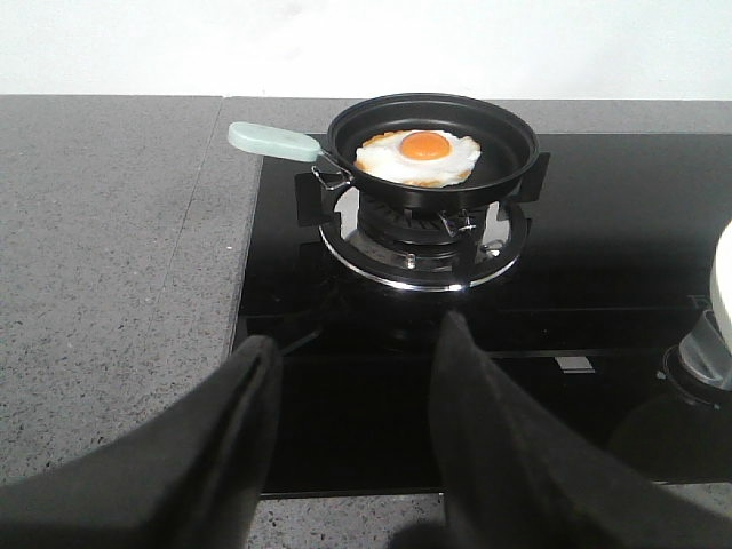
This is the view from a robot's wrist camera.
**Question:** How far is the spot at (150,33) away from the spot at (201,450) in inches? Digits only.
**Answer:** 26.1

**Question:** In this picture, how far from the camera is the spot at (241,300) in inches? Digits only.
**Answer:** 16.4

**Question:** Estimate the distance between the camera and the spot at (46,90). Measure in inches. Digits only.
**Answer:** 26.5

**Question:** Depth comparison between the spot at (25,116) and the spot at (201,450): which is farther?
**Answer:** spot at (25,116)

